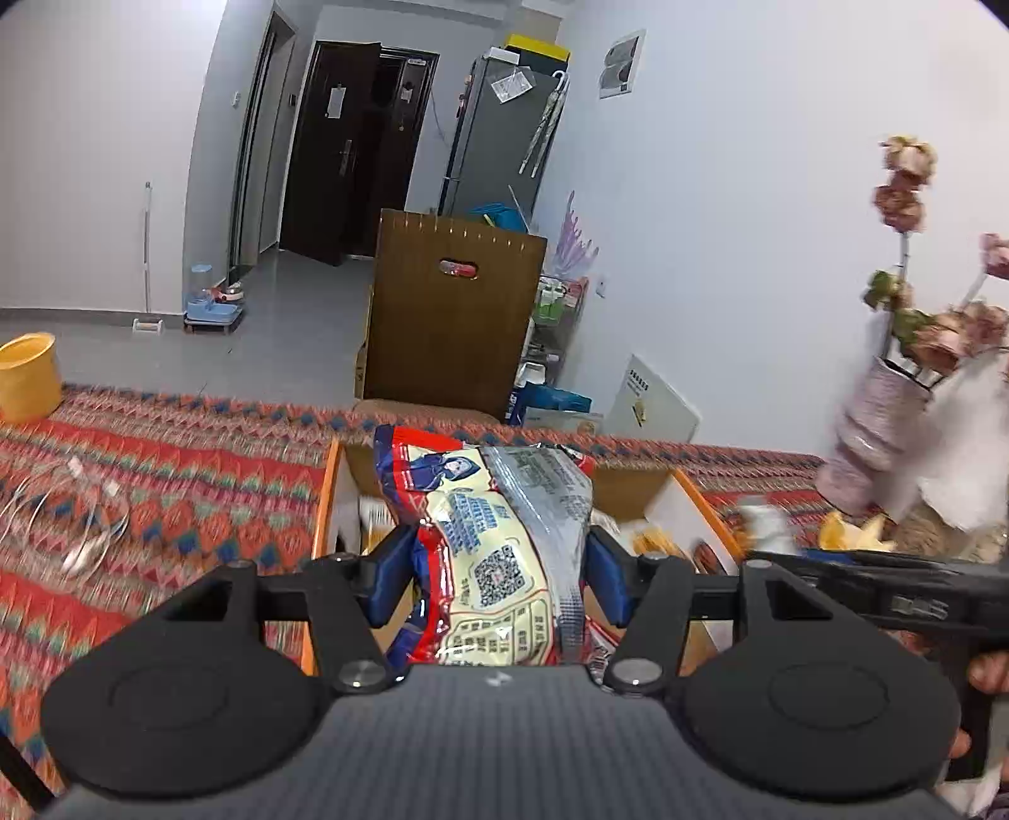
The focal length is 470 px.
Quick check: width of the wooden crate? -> 37.2 centimeters
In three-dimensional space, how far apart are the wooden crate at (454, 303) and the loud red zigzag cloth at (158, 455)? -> 78.4 centimeters
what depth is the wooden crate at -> 105.8 centimeters
